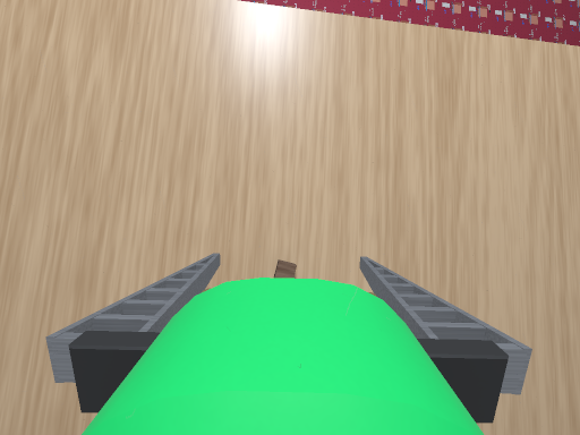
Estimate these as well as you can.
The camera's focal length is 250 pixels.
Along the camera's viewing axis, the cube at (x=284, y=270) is 281 mm out.
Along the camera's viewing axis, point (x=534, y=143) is 348 mm out.
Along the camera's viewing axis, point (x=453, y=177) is 333 mm out.
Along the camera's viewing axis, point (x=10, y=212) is 282 mm out.
